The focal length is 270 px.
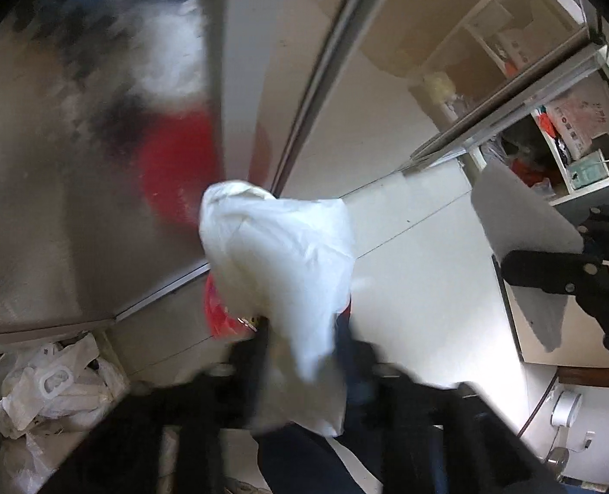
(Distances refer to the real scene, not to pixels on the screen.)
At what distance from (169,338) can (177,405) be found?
0.53m

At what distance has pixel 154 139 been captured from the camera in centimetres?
9.2

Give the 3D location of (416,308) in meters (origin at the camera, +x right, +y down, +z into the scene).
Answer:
(0.308, 0.169, 0.668)

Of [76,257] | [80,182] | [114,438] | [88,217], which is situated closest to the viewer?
[114,438]

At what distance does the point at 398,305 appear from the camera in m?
0.65

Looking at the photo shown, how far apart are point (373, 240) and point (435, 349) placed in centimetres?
37.5

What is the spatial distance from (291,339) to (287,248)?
36 millimetres

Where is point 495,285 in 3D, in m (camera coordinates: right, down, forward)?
(0.695, 0.136, 0.778)

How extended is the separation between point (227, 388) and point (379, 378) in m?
0.05

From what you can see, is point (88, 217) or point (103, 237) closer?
point (88, 217)

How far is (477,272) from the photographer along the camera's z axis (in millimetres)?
761

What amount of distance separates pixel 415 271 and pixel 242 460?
0.67 m

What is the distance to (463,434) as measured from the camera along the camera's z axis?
4.5 cm

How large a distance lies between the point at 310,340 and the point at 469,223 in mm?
901

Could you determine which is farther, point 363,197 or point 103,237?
point 363,197

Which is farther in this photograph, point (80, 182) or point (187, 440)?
point (80, 182)

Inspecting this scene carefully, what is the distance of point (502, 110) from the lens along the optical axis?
39.8 centimetres

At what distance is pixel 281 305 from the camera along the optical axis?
0.10 m

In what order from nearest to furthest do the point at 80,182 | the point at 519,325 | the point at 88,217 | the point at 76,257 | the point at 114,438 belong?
the point at 114,438 < the point at 80,182 < the point at 88,217 < the point at 76,257 < the point at 519,325

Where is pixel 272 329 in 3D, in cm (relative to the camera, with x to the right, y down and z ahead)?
(-1.3, 3.4, 10.6)

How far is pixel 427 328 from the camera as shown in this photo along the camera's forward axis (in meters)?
0.67

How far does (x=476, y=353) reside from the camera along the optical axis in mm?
706

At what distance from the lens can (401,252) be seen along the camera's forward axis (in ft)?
2.25
